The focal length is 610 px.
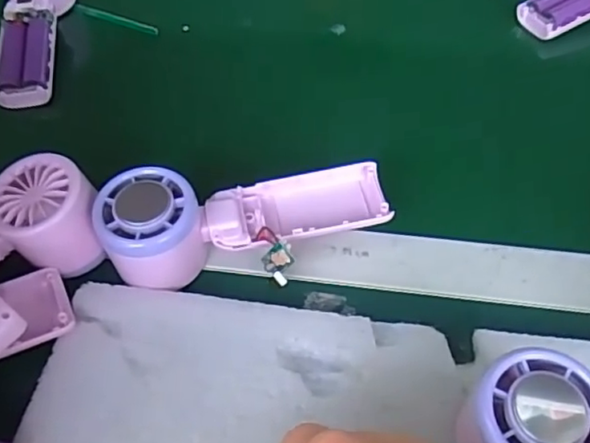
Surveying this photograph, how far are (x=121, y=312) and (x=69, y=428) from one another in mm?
67

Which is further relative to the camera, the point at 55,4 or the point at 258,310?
the point at 55,4

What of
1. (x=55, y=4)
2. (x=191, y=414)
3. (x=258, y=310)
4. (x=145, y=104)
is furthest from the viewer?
(x=145, y=104)

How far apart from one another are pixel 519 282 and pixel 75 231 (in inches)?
10.12

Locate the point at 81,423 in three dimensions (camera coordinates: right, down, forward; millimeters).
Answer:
(-106, 100, 301)

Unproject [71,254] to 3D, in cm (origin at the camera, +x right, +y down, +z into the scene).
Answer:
(-12.8, 1.9, 34.8)

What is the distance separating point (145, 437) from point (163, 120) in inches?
16.62

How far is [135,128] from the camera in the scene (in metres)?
0.64

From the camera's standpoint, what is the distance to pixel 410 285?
36.2 centimetres

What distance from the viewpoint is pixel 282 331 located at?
331 millimetres

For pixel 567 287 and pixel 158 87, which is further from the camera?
pixel 158 87

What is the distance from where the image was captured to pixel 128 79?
0.63 metres

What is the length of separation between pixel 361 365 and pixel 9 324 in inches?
7.04

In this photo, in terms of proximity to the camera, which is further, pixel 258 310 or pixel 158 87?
pixel 158 87

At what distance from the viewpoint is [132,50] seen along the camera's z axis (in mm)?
619

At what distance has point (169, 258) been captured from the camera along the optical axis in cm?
33.5

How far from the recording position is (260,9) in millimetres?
660

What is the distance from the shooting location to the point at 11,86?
455 millimetres

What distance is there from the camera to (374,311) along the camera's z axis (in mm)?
346

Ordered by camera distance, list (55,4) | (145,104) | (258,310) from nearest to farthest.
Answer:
(258,310) < (55,4) < (145,104)

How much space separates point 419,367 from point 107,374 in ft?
0.53

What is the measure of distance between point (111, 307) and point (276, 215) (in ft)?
0.36

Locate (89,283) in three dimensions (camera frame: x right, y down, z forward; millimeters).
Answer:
(-120, 36, 353)
